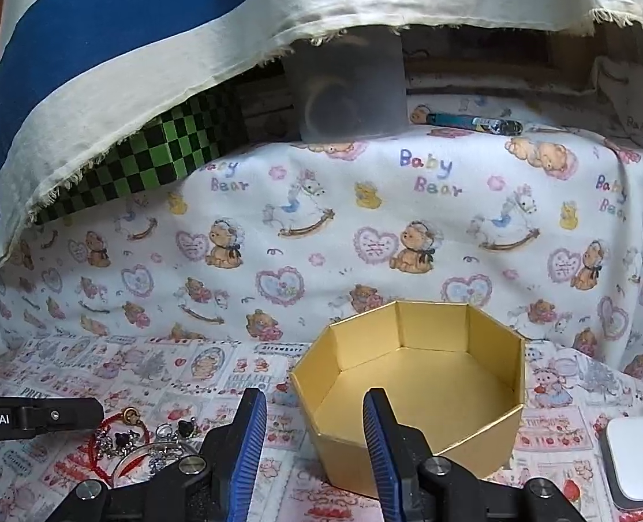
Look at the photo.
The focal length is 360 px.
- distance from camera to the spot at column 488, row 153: 18 centimetres
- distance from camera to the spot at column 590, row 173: 17 centimetres
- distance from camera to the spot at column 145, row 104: 17 centimetres
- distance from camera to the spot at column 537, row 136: 18 centimetres
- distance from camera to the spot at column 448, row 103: 27 centimetres
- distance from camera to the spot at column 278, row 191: 22 centimetres
